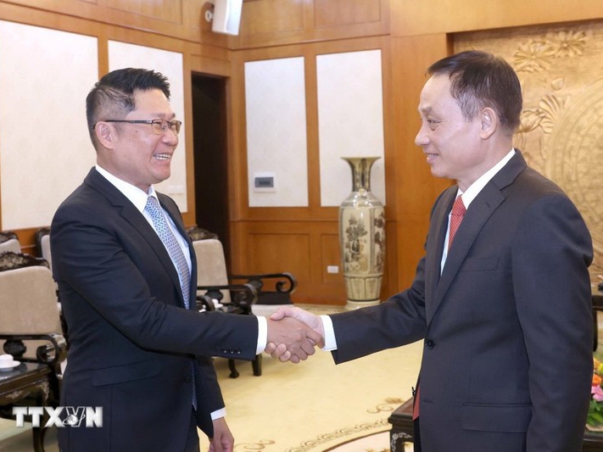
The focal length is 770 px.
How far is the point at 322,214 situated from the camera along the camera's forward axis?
8952 mm

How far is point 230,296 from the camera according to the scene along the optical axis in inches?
265

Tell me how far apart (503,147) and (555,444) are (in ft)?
2.32

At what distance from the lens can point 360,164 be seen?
8.22 m

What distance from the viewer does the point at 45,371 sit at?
4.26 metres

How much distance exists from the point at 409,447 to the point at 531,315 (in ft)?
9.25

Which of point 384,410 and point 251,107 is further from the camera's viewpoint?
point 251,107

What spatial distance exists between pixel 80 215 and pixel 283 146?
7.15 meters

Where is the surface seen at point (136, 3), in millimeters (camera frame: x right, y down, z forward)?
(-1676, -2252, 7815)

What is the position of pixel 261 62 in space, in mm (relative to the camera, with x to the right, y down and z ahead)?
(-475, -1953, 9191)

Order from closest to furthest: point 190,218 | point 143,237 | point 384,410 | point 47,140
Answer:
point 143,237 < point 384,410 < point 47,140 < point 190,218

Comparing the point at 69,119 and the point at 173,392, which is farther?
the point at 69,119

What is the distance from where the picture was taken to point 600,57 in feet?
24.7

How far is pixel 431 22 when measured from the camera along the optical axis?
8.02 meters

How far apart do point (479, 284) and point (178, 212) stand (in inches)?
42.3

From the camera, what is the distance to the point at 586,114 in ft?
24.9

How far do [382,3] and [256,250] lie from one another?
3.24 meters

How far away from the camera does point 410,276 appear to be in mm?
8321

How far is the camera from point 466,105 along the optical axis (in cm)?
186

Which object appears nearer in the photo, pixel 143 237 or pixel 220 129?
pixel 143 237

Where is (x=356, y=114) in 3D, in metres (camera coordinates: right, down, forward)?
(0.62, -1.27, 8.70)

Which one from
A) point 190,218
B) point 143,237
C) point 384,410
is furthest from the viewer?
point 190,218

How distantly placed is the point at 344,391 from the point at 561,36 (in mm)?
4391
